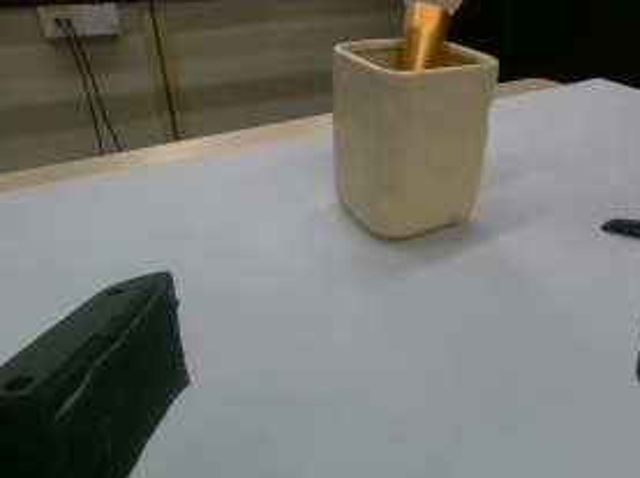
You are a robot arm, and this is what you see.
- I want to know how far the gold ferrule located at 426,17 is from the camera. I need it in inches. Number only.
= 12.4
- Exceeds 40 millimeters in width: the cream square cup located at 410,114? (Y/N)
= Y
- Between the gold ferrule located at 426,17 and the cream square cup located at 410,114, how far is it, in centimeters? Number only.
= 8.6
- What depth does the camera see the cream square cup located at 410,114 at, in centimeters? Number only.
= 27.3
